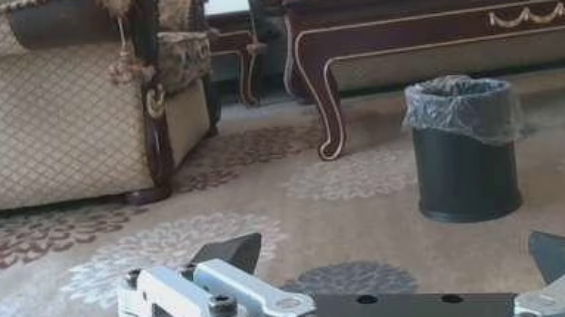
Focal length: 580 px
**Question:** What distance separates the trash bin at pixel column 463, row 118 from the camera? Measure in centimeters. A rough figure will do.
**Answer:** about 114 cm

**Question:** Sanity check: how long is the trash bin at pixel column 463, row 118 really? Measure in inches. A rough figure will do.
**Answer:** about 13 in

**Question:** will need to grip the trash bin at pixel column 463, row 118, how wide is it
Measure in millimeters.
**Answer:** about 202 mm

